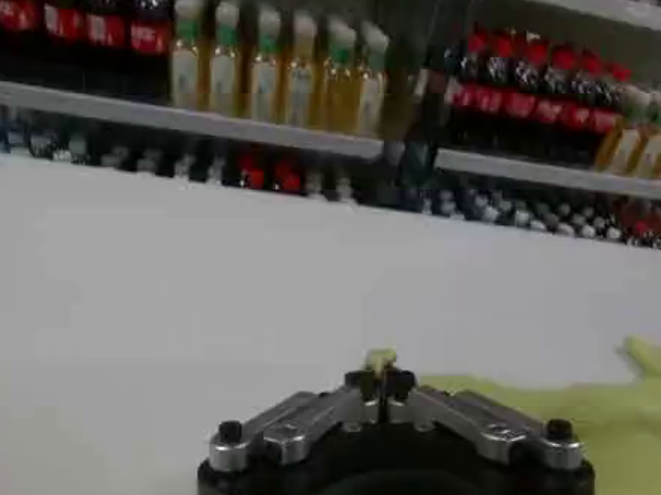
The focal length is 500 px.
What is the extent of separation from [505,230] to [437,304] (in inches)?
8.25

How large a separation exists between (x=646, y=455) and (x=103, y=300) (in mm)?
352

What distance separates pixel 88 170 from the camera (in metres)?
0.50

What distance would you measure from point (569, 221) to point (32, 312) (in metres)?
1.28

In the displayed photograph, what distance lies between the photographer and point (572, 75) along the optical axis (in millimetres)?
1070

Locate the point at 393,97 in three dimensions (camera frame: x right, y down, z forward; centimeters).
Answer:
(12.9, -30.5, 100.9)

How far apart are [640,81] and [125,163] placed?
1.28 metres

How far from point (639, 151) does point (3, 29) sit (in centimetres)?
133.6

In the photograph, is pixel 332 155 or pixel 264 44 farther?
pixel 332 155

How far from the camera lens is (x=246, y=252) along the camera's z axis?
16.79 inches

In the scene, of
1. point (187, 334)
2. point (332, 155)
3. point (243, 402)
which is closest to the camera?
point (243, 402)

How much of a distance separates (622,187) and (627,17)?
1.233 feet

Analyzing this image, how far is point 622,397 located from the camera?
0.33m

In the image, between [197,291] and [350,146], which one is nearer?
[197,291]

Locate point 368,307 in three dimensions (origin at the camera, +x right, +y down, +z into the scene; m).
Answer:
(0.030, 0.047, 0.388)

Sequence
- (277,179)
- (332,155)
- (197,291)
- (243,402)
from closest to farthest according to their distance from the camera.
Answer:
(243,402), (197,291), (277,179), (332,155)

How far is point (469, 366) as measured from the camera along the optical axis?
1.138 ft

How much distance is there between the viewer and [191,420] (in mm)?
265

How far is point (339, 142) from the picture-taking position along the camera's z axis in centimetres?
101.8

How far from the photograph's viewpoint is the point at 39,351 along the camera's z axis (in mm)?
288

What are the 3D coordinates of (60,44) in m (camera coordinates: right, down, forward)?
(-0.481, -0.362, 0.905)

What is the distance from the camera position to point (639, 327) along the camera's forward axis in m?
0.44

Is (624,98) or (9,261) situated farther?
(624,98)
